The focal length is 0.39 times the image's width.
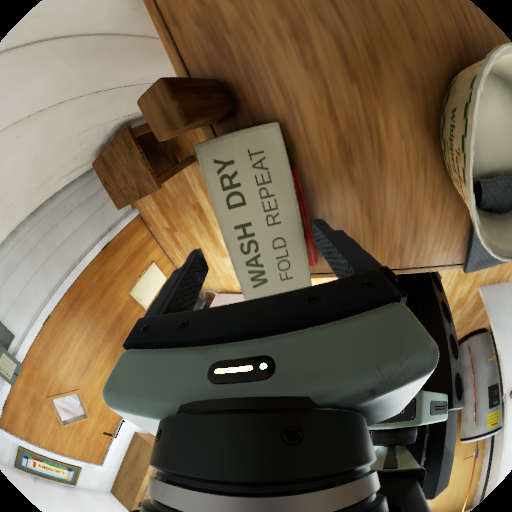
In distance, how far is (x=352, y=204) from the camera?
0.19 meters

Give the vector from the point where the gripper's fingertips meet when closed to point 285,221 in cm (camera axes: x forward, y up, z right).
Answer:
(-0.5, 2.2, 2.5)

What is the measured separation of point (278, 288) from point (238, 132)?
0.516 feet

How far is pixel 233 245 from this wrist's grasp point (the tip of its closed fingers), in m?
0.02

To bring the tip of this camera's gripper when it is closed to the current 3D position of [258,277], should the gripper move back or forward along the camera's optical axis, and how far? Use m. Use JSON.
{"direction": "forward", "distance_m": 0.020}

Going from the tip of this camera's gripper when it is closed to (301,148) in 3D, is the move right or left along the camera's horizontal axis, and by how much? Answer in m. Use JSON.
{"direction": "right", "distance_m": 0.041}

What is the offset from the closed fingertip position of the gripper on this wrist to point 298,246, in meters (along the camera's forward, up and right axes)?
(0.006, 0.000, 0.039)

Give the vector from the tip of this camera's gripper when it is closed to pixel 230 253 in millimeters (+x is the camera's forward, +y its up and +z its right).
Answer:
(8, -7, -26)

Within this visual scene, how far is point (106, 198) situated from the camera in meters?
1.16

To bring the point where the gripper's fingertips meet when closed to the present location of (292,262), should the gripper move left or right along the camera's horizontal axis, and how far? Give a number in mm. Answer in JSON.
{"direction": "right", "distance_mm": 35}

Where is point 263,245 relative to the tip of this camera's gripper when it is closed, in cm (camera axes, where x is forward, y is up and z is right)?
(0.5, 0.0, 0.6)

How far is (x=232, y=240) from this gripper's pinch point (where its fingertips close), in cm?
2.4

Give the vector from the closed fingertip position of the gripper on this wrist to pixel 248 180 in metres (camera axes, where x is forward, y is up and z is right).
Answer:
(-0.021, 0.055, -0.008)

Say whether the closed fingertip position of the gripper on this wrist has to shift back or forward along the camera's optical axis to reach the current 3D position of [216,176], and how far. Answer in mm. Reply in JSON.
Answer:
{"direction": "back", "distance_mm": 23}

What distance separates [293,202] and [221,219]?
0.07 metres

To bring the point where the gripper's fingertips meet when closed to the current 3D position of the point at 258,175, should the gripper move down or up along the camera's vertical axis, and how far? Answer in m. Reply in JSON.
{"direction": "up", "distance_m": 0.060}

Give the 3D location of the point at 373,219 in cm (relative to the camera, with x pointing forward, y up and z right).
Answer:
(19.2, 4.0, 12.8)

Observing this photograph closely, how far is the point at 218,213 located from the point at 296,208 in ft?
0.23

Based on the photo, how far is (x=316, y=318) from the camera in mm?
59

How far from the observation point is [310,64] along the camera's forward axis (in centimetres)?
10.9
